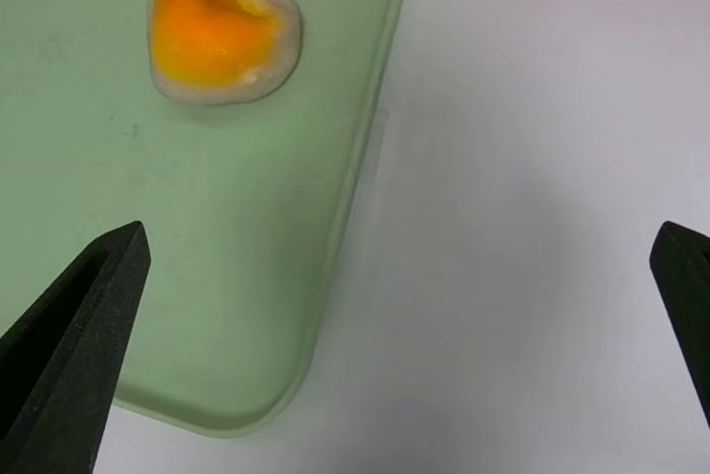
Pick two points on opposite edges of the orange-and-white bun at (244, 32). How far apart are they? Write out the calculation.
Actual span ≈ 5.8 cm
Opposite edges: (149, 32), (300, 32)
Span in the image = 300 − 149 = 151 px
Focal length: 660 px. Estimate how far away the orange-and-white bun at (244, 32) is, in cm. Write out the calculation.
Depth = focal length × actual span / span in the image = 660 × 5.8 / 151 = 25.4 cm
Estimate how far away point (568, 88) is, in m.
0.245
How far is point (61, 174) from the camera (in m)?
0.299
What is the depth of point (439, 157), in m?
0.254
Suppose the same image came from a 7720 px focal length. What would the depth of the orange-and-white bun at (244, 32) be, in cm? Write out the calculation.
Depth = focal length × actual span / span in the image = 7720 × 5.8 / 151 = 296.5 cm
